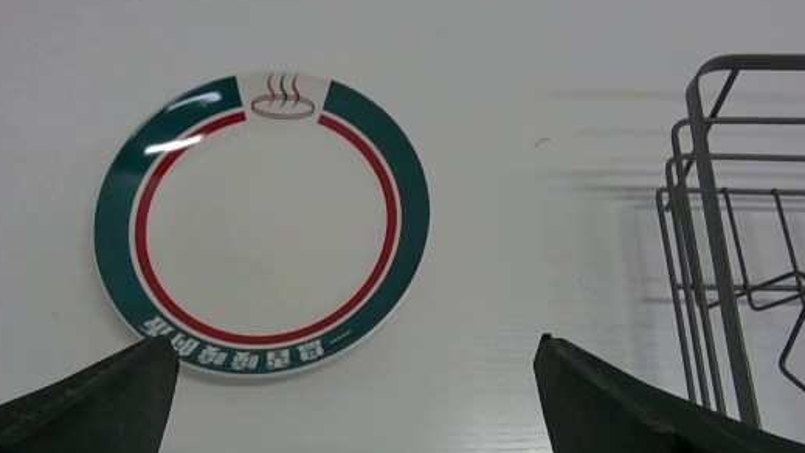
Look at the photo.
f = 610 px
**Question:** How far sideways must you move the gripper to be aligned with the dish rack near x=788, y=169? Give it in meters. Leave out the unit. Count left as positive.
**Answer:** -0.274

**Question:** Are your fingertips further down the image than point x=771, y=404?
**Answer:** no

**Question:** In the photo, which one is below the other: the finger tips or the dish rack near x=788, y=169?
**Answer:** the finger tips

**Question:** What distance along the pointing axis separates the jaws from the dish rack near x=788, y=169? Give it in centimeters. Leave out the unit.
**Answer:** 21.9

